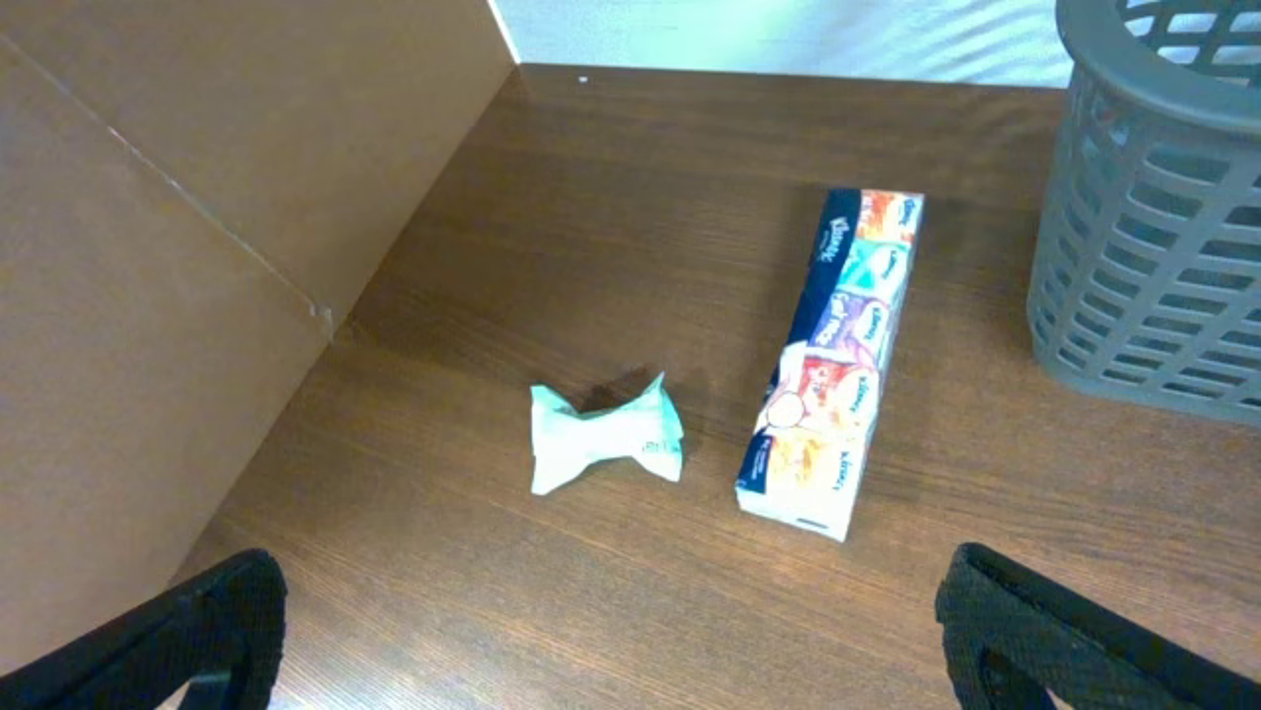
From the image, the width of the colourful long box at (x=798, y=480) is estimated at 6.7 centimeters.
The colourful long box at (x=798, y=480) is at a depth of 40.5 centimeters.
